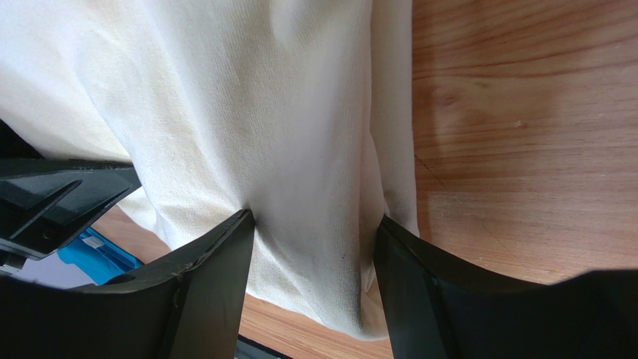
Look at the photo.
The distance from the camera to the spot at pixel [530, 153] is 10.2 cm.
The distance from the camera to the spot at pixel [256, 341] is 48.9 cm.
Looking through the camera, the spot at pixel [125, 256] is about 51.2 cm away.
Of the spot at pixel [424, 49] and the spot at pixel [429, 304], the lower depth value goes to the spot at pixel [429, 304].
From the lens, the spot at pixel [165, 295] is about 6.3 cm away.
